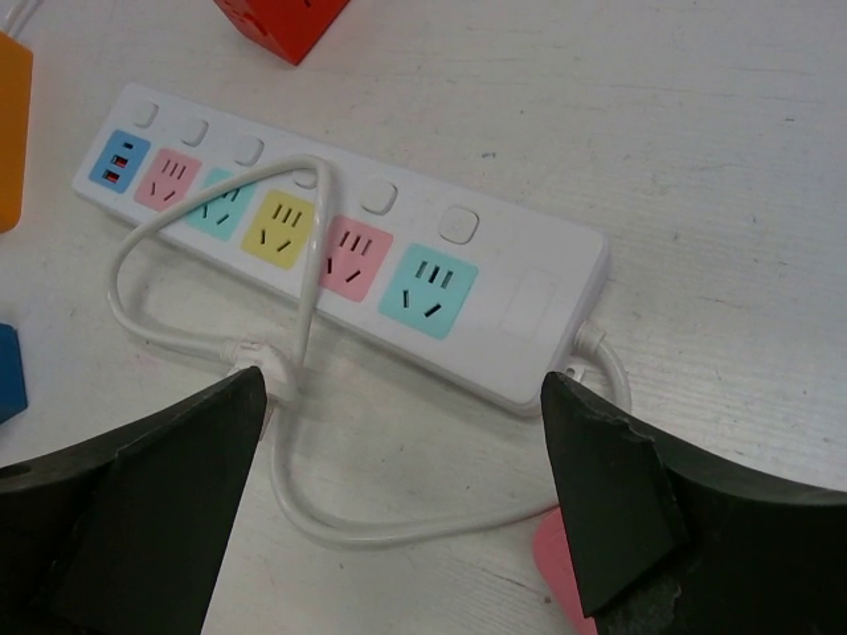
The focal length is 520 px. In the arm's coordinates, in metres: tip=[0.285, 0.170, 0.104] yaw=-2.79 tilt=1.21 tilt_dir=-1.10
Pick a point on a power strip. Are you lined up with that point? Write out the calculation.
Power strip: pixel (474, 285)
Where the gripper would land, going straight down: (473, 419)
Error right in the image ≈ 0.010 m
Error up in the image ≈ 0.050 m
Image right, in the arm's axes = (cos(yaw), sin(yaw)) = (cos(-2.79), sin(-2.79)) = (-0.939, -0.344)
Image up, in the arm's axes = (-sin(yaw), cos(yaw)) = (0.344, -0.939)
Move = error right · image right + error up · image up = 0.010 · (-0.939, -0.344) + 0.050 · (0.344, -0.939) = (0.008, -0.050) m
Goal = tip + move = (0.285, 0.170) + (0.008, -0.050) = (0.293, 0.120) m
Distance to move = √(0.008² + (-0.050)²) = 0.051 m
Lined up (within 0.02 m)? 0.051 ≥ 0.02, so no
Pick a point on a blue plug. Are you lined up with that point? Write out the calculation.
Blue plug: pixel (13, 393)
Where the gripper would land, going straight down: (473, 419)
Error right in the image ≈ -0.279 m
Error up in the image ≈ 0.023 m
Image right, in the arm's axes = (cos(yaw), sin(yaw)) = (cos(-2.79), sin(-2.79)) = (-0.939, -0.344)
Image up, in the arm's axes = (-sin(yaw), cos(yaw)) = (0.344, -0.939)
Move = error right · image right + error up · image up = -0.279 · (-0.939, -0.344) + 0.023 · (0.344, -0.939) = (0.270, 0.074) m
Goal = tip + move = (0.285, 0.170) + (0.270, 0.074) = (0.555, 0.244) m
Distance to move = √(0.270² + 0.074²) = 0.280 m
Lined up (within 0.02 m)? 0.280 ≥ 0.02, so no
